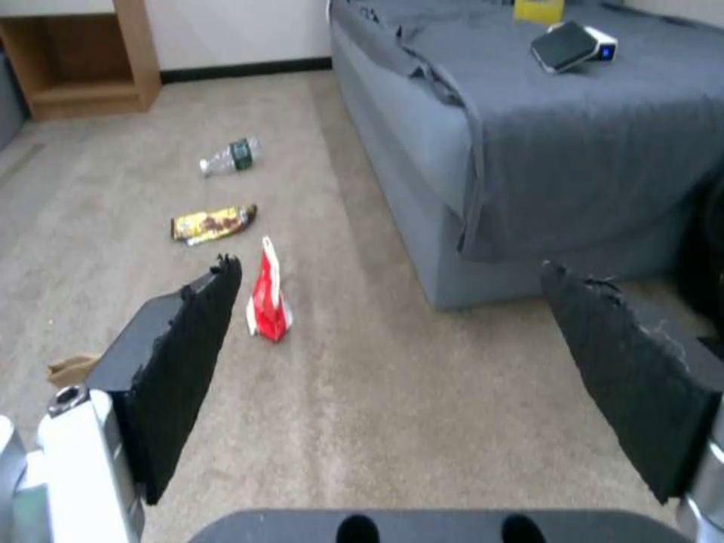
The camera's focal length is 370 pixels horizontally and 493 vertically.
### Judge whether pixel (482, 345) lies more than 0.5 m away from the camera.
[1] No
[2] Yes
2

